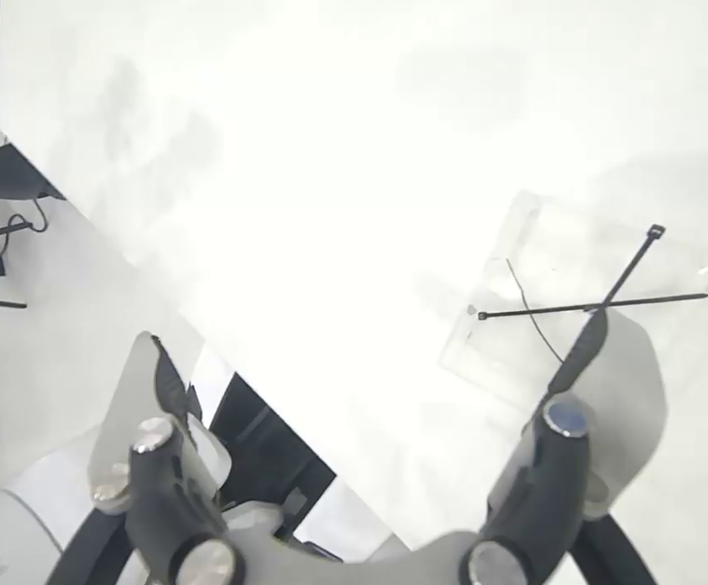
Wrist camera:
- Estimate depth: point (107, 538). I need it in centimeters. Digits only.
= 7.4
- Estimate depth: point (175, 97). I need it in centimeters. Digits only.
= 33.8
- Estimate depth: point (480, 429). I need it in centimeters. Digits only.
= 22.3
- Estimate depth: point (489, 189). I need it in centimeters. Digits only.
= 21.1
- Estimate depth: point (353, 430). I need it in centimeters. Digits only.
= 27.3
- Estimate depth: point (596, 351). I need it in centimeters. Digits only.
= 7.8
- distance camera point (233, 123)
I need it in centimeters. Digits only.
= 30.7
